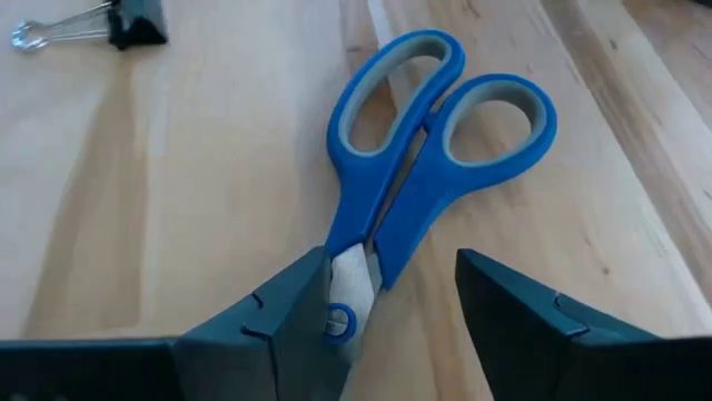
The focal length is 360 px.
[request] From where the camera sits, does pixel (243, 163) lie nearer than the pivot at (338, 323)? Yes or no?
[reply] no
[request] How far are pixel (198, 224) and the pivot at (338, 323) from each other? Give it in centimetres. Number only.
[reply] 5.3
[request] Pixel (56, 338) is how far from the camera? Give it in centimetres. Number only.
[reply] 9.5
[request] need distance pixel (243, 163) to pixel (592, 159)
Give it in centimetres. Number only.
[reply] 12.5
